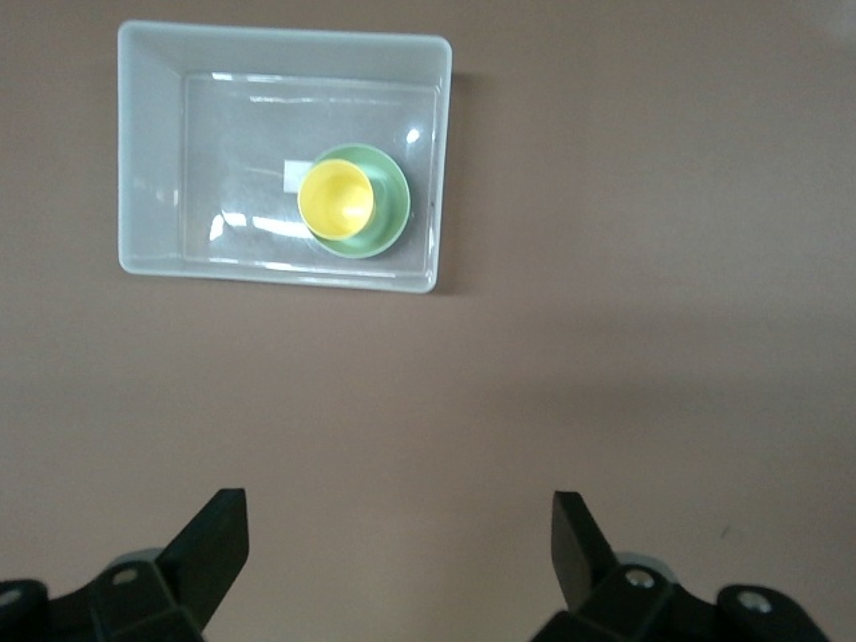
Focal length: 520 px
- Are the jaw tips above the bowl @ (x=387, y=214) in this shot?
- No.
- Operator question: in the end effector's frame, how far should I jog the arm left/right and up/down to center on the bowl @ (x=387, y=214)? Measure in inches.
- 1.5 inches left, 5.7 inches up.
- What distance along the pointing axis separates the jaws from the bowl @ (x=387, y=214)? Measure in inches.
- 15.3 inches.
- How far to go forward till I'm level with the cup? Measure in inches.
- 14.4 inches.
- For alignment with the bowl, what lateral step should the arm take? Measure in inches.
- 1.5 inches left.
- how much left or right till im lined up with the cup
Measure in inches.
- 3.4 inches left.
